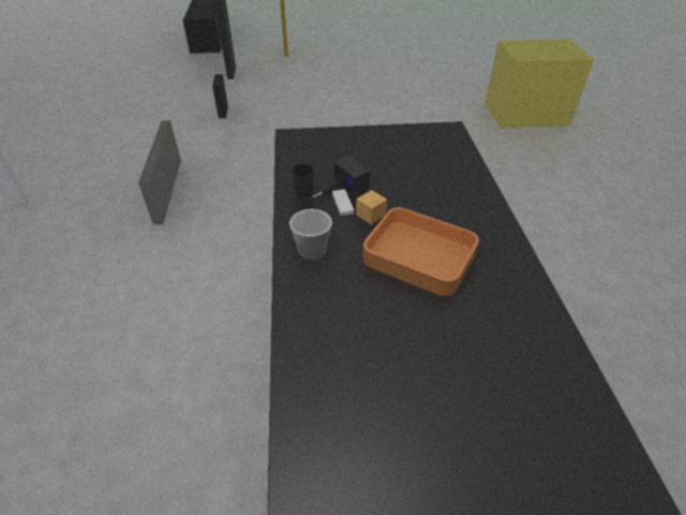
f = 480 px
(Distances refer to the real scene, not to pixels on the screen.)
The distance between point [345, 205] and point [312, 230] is 0.14 m.
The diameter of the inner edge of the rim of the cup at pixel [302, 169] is 0.05 m.
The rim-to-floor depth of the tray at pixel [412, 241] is 0.04 m.
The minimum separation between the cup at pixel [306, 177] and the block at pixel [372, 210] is 0.14 m.
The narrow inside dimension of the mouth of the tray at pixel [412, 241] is 0.17 m.
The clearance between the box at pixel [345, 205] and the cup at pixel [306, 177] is 0.05 m.
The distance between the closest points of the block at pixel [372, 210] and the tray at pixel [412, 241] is 0.03 m.
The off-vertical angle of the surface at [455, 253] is 90°.
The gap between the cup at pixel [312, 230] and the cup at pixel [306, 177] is 0.16 m.
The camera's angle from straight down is 46°.
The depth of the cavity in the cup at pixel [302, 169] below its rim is 0.06 m.
